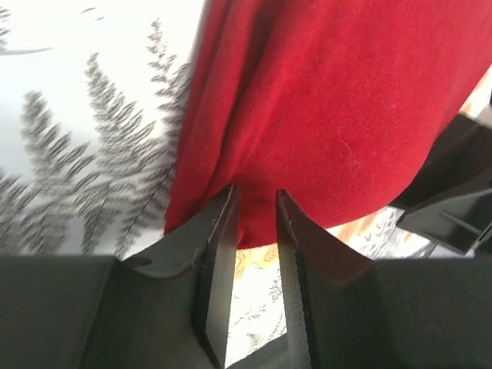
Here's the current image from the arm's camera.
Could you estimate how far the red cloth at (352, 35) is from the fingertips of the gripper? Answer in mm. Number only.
76
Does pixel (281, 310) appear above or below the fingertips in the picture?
below
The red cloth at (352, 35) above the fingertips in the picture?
yes
